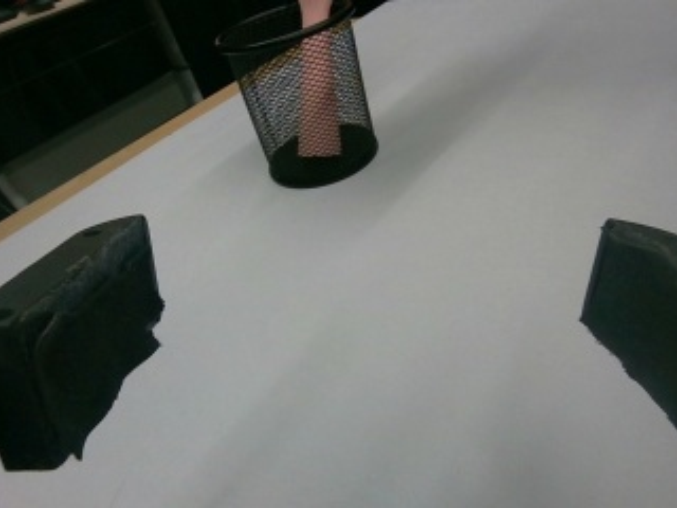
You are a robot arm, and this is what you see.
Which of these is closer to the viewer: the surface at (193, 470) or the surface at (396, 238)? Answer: The surface at (193, 470).
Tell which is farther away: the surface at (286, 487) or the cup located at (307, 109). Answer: The cup located at (307, 109) is the farther one.
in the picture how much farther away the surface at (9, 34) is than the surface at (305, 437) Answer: The gap is 75.0 cm.
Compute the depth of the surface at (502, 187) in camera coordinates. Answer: 26.9 cm or so.
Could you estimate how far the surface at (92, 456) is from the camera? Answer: Maybe 19.5 cm.
